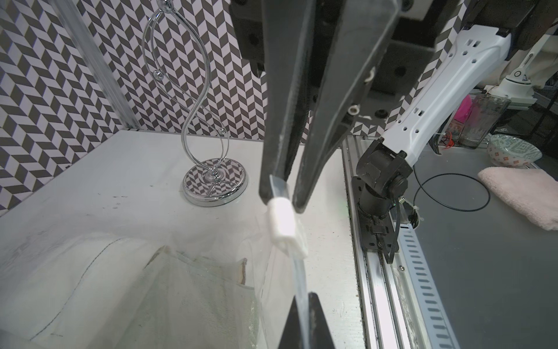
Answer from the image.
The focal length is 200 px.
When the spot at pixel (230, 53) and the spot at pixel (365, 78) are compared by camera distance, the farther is the spot at pixel (230, 53).
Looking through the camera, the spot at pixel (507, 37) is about 249 mm away.
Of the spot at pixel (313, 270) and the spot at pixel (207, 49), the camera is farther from the spot at pixel (207, 49).
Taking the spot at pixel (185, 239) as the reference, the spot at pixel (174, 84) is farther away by 213 mm.
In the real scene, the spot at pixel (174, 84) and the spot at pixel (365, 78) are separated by 669 mm, point to point.
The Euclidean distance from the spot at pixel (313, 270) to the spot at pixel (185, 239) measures 242 mm.
